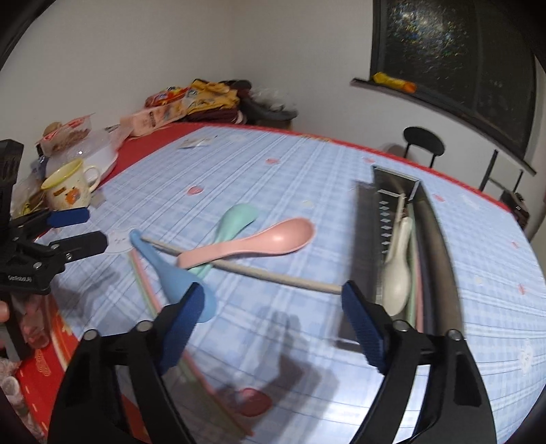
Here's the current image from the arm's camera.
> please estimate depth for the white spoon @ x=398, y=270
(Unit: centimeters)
I'd estimate 18.4 centimeters.
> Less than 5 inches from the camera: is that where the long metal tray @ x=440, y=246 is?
no
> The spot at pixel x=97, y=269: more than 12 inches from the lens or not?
no
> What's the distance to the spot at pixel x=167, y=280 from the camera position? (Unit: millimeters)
About 174 millimeters from the camera.
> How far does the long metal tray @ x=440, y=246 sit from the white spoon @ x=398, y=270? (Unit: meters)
My estimate is 0.069 meters.
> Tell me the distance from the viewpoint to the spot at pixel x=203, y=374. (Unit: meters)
Its depth is about 0.126 meters.
